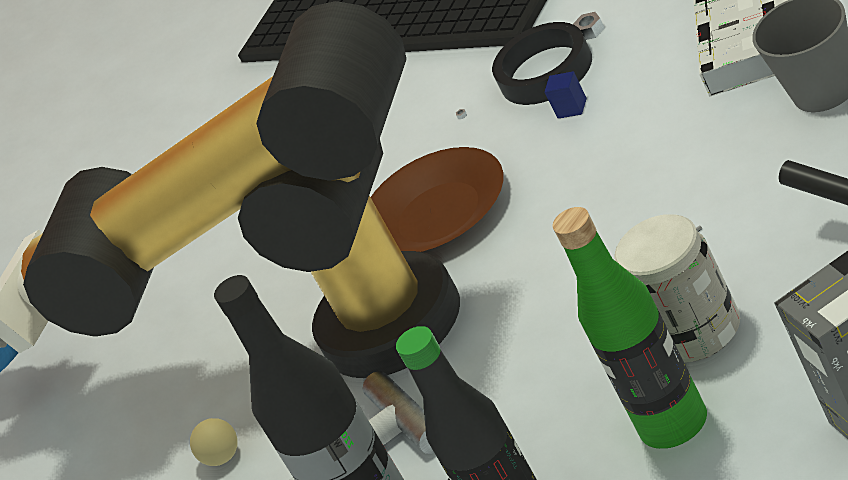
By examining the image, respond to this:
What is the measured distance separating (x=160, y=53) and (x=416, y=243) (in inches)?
23.36

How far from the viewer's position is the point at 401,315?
2412 millimetres

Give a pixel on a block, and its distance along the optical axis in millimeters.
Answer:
[565, 95], 2576 millimeters

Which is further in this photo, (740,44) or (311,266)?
(740,44)

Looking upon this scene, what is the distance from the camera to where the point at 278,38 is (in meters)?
2.892

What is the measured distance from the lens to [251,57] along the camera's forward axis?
290.4 centimetres

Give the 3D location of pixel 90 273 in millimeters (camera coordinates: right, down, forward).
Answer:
(-292, 29, 2352)

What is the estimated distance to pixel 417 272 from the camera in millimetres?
2450

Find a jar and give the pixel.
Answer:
(682,283)

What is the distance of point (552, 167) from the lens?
2545mm

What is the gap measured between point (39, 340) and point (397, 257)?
46.6 cm

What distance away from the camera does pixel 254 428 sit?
243.7cm

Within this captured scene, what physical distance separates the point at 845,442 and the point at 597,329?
21.5 centimetres

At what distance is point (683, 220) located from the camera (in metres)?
2.227

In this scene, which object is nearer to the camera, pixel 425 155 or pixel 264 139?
pixel 264 139

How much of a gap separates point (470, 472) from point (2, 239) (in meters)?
0.916

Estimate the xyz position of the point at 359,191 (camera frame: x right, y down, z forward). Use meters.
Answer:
(-0.056, -0.042, 2.326)

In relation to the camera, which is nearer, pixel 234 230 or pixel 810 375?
pixel 810 375

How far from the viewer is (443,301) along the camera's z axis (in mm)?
2410
